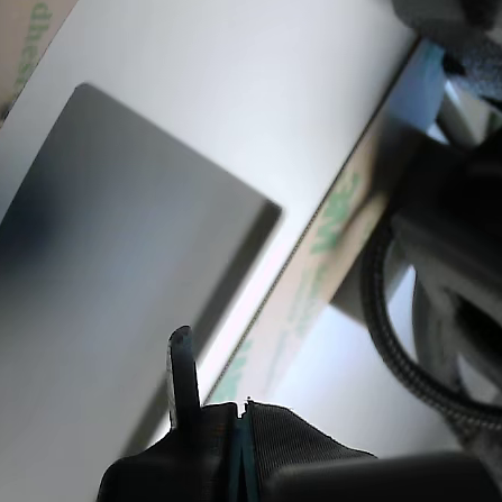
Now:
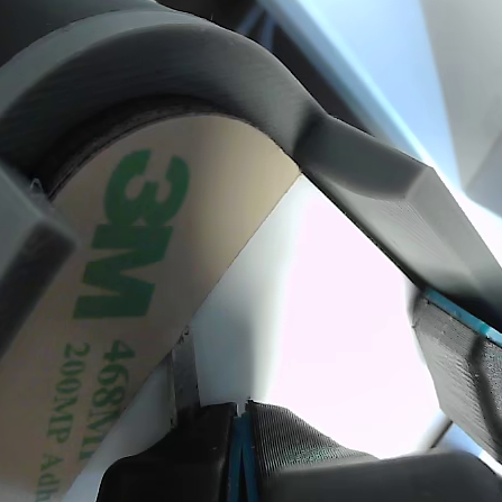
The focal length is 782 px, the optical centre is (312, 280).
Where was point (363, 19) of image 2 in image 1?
out of view
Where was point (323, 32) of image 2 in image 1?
out of view
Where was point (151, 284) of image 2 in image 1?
out of view
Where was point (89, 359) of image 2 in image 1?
out of view
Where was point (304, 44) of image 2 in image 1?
out of view
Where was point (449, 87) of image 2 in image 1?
out of view
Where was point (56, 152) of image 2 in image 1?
out of view
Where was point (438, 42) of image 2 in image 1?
out of view
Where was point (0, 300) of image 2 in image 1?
out of view
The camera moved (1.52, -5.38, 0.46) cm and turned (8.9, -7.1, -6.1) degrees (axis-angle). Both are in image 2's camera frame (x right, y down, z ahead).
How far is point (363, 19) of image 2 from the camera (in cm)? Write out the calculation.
Match in image 1: out of view, so can't triangulate
Depth by eye ~ 23.8 cm
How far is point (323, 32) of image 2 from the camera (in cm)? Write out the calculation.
Match in image 1: out of view, so can't triangulate
Depth by eye ~ 23.4 cm
